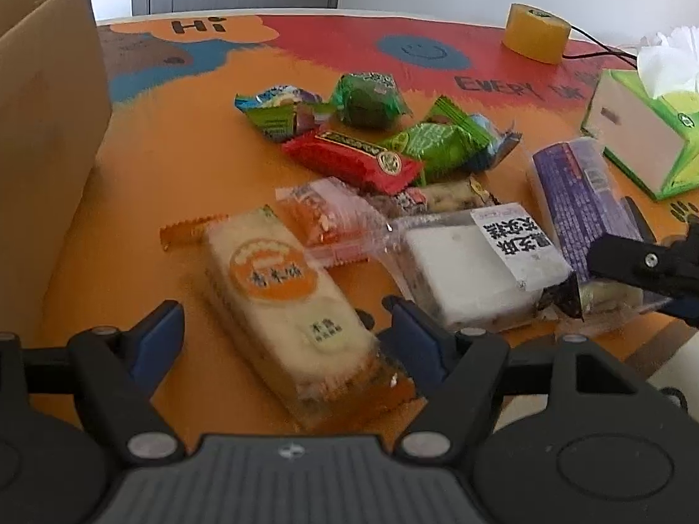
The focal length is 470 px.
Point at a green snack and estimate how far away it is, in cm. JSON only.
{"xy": [369, 101], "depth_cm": 26.1}
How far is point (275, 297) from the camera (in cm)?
14.8
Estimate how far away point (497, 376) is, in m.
0.079
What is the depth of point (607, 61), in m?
0.537
